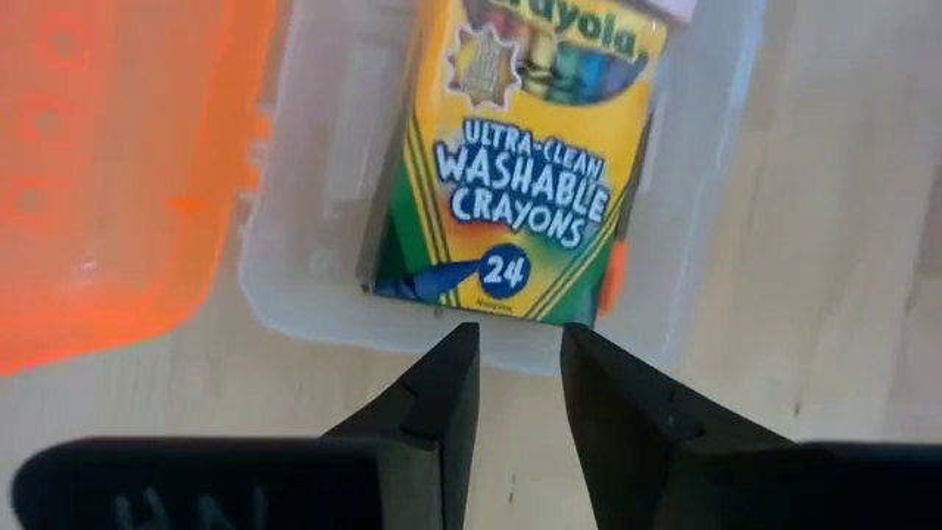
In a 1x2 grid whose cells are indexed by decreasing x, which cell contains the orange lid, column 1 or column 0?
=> column 1
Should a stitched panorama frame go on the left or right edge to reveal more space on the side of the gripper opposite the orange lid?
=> right
